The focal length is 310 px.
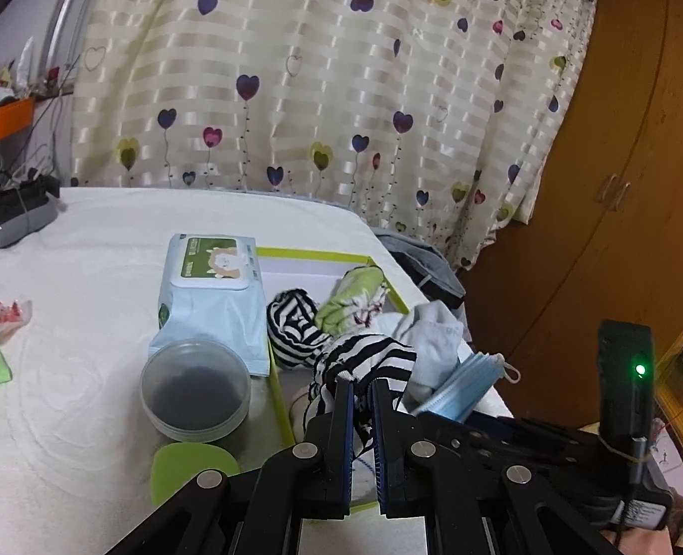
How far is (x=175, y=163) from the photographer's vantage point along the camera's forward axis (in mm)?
587

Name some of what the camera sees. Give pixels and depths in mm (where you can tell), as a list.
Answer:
- black-and-white striped cloth [365,356]: 137 mm
- white bed [83,279]

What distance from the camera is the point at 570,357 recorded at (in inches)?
28.91

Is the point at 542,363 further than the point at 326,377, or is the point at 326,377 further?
the point at 542,363

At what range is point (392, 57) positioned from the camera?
0.59m

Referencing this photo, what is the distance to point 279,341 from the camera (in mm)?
235

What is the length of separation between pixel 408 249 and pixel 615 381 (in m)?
0.72

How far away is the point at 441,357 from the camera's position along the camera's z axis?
0.22 metres

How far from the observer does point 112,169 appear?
50.4cm

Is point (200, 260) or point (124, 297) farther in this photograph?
point (124, 297)

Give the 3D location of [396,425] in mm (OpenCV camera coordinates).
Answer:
(16, 44, 84)

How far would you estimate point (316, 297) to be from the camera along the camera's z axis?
1.143ft

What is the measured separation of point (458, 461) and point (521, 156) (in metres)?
0.99

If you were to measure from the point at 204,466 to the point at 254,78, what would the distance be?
28.33 inches

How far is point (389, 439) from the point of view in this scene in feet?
0.26

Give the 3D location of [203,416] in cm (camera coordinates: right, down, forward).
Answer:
(-7.7, 7.4, 14.5)

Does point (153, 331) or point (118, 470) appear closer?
point (118, 470)

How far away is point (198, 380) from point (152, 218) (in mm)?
335
